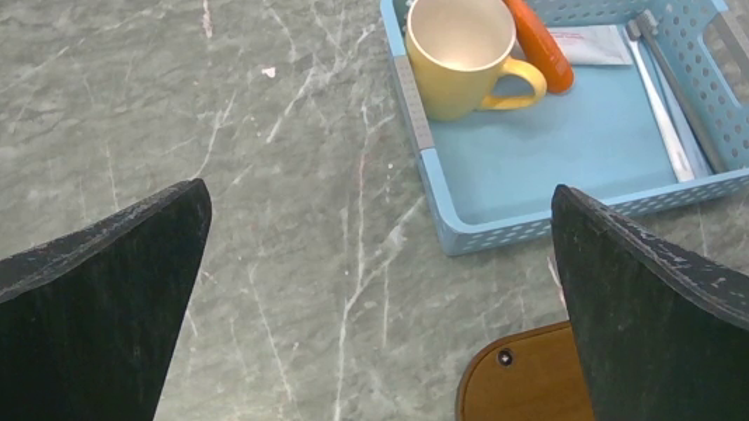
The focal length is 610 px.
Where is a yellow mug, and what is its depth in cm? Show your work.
Position in the image: (459, 39)
Endpoints: (412, 66), (516, 34)
Size in pixels = √((516 − 412)² + (66 − 34)²) = 109 px
True size ≈ 7.9 cm
Depth = focal length × true size / size in pixels = 610 × 7.9 / 109 = 44.2 cm
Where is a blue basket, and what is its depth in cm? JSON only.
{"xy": [579, 141], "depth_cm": 52.9}
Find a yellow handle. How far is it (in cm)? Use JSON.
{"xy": [516, 68], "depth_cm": 44.3}
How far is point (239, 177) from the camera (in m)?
0.479
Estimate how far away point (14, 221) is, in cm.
44.2
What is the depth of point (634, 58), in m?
0.576
